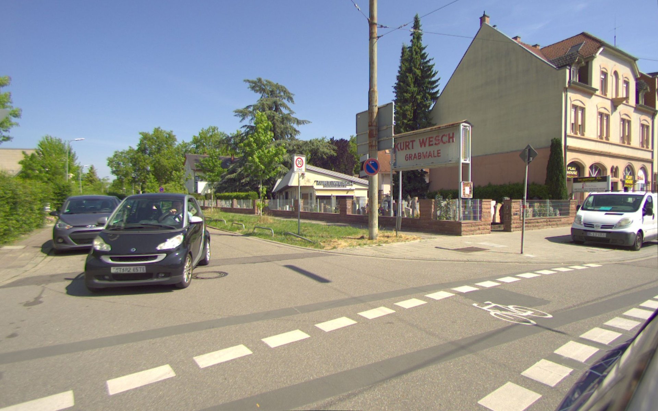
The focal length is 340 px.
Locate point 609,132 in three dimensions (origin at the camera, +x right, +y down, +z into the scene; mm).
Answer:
(22765, -5309, 27162)

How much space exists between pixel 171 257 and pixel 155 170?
81372mm

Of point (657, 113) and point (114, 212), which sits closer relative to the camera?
point (114, 212)

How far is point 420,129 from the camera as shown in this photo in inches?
623

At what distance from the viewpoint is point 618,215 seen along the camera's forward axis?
1148 centimetres

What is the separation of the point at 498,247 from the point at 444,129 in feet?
21.0

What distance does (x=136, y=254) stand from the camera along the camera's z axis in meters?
5.29

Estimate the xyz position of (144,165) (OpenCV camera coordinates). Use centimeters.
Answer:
(-4094, -780, 7732)

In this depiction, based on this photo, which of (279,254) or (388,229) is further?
(388,229)

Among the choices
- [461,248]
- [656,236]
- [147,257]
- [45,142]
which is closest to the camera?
[147,257]

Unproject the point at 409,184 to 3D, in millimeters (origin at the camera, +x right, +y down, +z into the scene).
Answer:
(8365, -1635, 33590)

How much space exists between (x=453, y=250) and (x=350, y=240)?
10.5ft

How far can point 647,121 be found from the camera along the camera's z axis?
99.5ft

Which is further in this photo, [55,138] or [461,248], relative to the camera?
[55,138]

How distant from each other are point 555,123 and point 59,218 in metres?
28.5

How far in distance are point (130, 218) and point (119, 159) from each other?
3284 inches

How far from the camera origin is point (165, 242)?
5.47 meters

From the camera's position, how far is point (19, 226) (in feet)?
39.0

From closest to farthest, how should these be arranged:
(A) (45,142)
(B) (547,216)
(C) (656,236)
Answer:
(C) (656,236) → (B) (547,216) → (A) (45,142)

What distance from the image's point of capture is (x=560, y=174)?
22943mm

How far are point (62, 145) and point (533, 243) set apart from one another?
2930 inches

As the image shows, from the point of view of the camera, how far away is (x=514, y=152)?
26.8 metres

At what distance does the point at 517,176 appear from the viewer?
1048 inches
